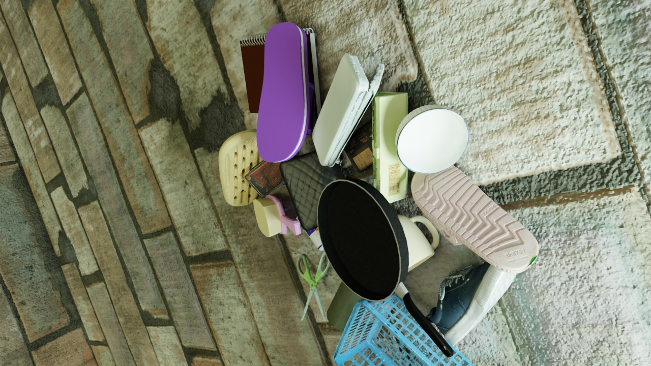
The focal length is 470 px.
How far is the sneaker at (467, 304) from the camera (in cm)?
79.8
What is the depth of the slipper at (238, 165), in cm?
108.3
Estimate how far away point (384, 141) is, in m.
0.779
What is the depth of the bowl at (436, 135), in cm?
76.5
